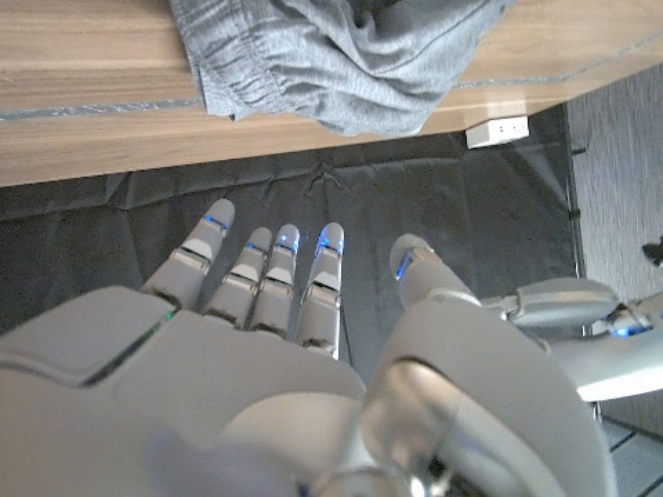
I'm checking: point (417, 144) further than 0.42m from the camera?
Yes
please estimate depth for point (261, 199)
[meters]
About 0.615m
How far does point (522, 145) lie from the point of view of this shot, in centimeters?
About 98.6cm
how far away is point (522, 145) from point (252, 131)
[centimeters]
About 86.0cm
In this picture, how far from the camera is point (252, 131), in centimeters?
About 47.3cm
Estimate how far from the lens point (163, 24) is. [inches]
About 8.3in
